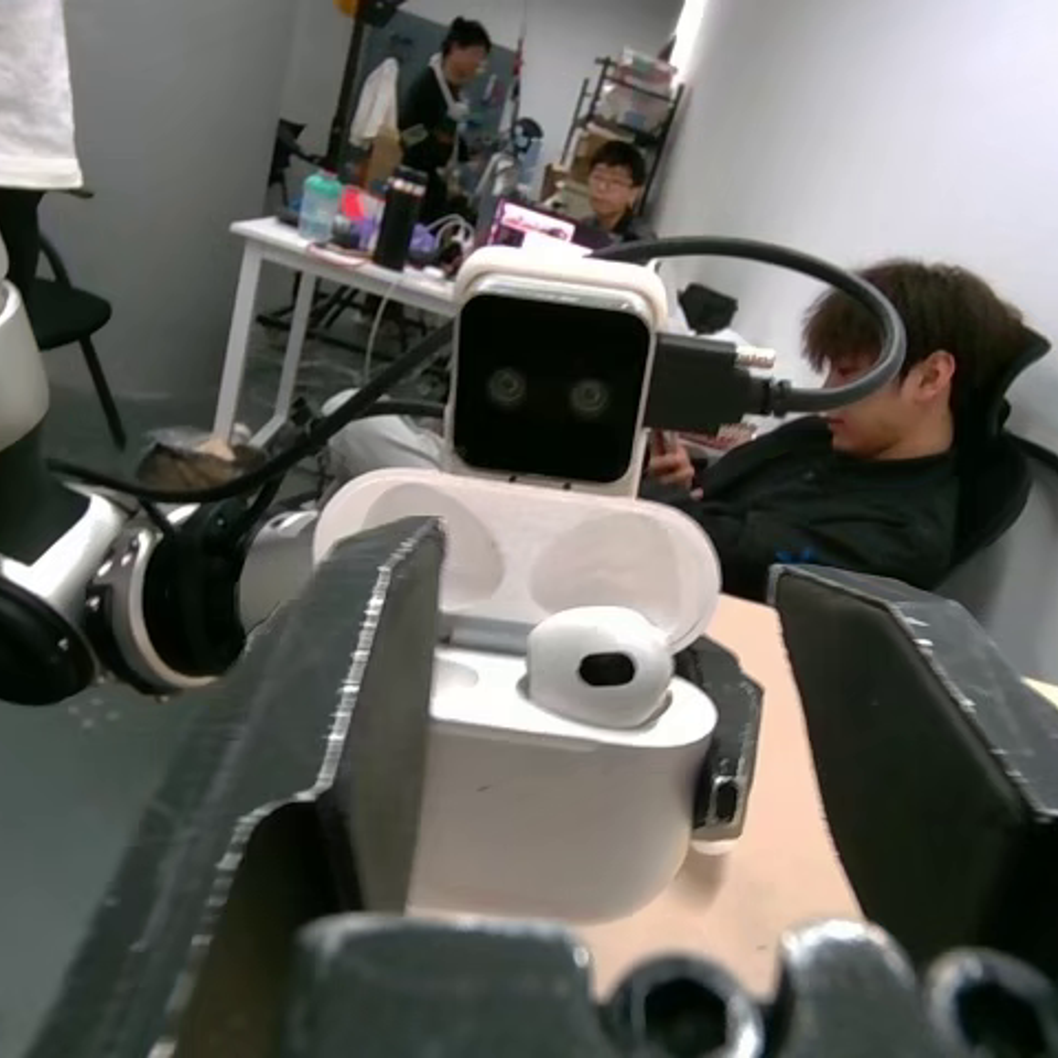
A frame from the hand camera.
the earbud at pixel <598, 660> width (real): 0.8 inches
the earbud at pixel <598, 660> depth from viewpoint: 4.6 inches
